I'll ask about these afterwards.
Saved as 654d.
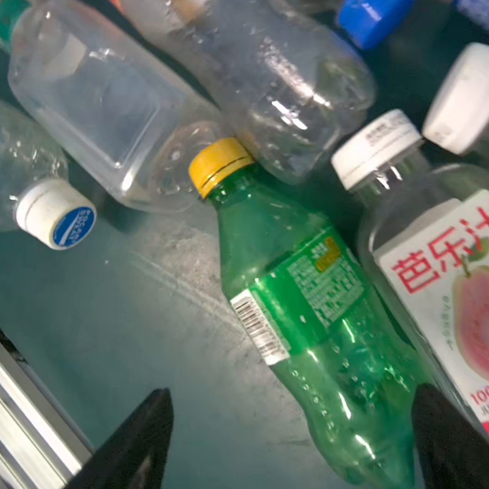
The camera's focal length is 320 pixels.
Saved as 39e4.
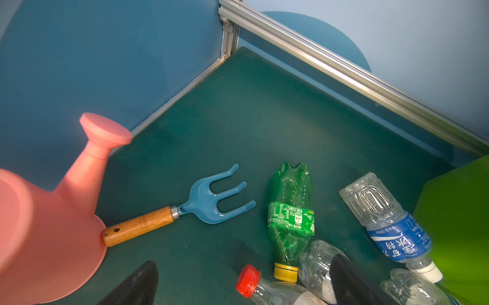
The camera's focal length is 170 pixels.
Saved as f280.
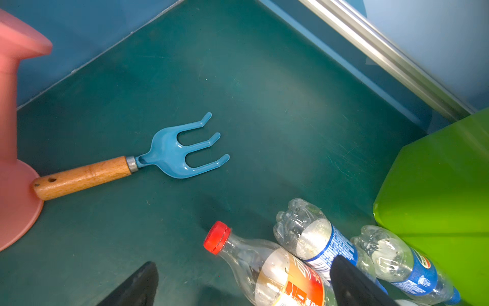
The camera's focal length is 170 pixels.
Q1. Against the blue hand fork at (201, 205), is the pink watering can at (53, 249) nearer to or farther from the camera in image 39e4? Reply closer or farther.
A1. closer

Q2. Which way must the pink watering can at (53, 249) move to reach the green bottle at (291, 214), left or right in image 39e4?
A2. right

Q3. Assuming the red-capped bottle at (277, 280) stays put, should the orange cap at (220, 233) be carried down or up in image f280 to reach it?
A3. down

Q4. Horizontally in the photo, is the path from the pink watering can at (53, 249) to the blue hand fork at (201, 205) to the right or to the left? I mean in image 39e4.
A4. right

